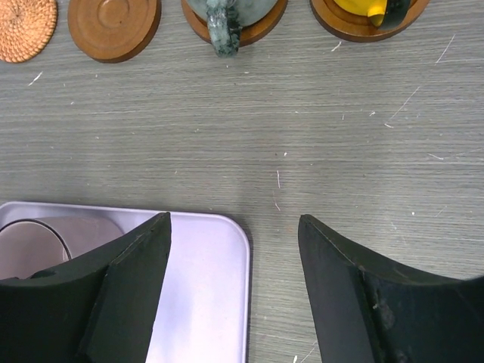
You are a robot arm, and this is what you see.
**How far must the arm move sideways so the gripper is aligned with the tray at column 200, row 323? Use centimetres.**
3.5 centimetres left

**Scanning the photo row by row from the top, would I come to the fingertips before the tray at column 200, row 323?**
yes

